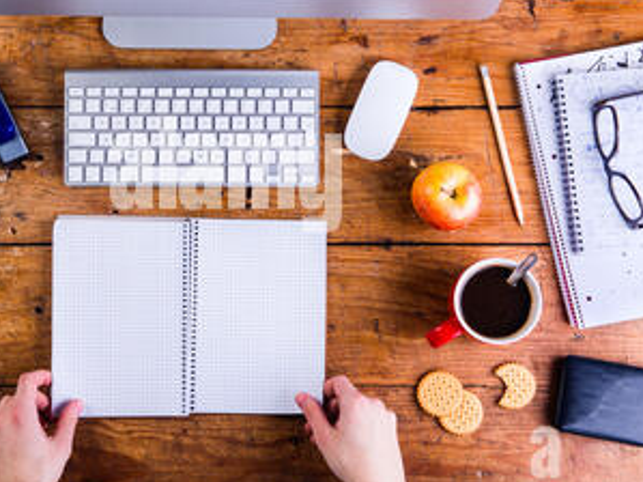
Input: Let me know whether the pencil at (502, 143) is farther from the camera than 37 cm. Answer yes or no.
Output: yes
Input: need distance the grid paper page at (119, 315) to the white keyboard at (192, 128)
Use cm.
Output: 21.6 cm
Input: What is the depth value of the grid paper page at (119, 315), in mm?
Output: 885 mm
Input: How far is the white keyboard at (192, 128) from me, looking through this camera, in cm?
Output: 89.1 cm
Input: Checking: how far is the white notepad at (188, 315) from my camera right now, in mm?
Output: 890 mm
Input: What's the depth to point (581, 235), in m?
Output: 0.896 m
